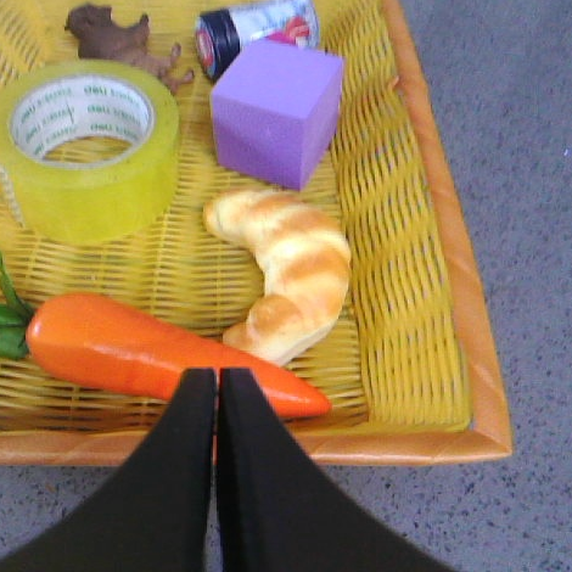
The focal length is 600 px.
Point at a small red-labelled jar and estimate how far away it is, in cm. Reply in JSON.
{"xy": [256, 28], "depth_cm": 39.3}
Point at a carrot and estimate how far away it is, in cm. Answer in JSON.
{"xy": [150, 351], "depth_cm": 25.5}
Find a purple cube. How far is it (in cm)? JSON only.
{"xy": [278, 110], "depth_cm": 32.7}
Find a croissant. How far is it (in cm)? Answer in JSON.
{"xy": [290, 274], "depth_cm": 29.0}
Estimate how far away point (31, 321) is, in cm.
26.4
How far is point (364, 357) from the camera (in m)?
0.29
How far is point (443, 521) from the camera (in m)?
0.27
